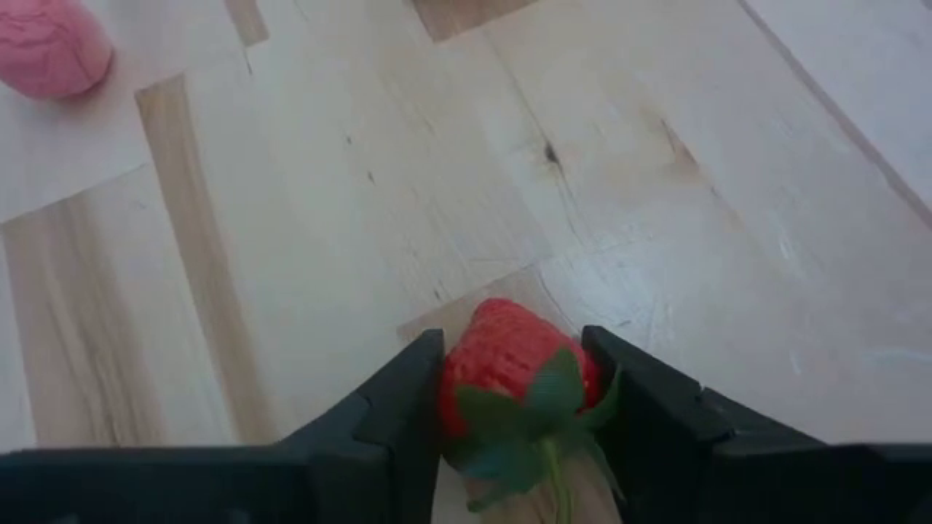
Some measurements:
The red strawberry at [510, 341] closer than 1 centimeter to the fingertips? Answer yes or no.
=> no
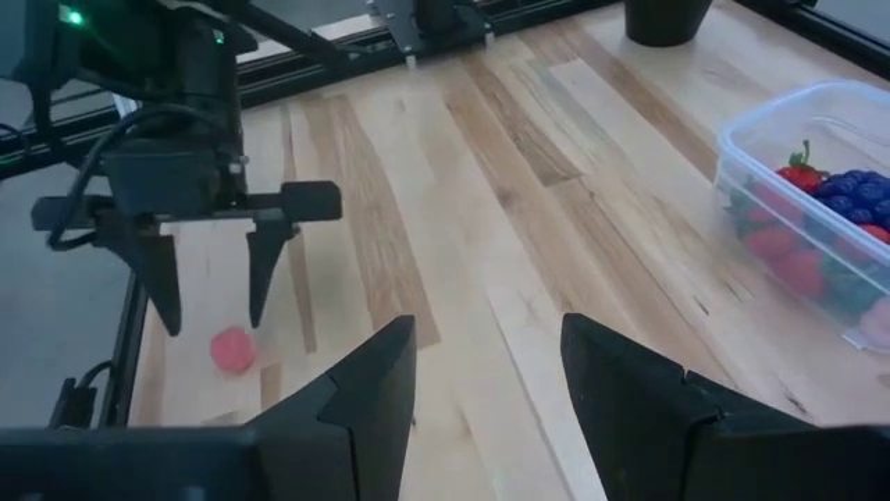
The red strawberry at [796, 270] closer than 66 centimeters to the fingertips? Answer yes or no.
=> yes
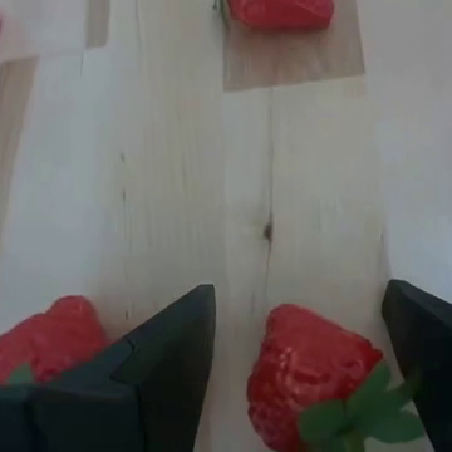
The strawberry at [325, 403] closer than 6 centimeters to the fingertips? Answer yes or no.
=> yes
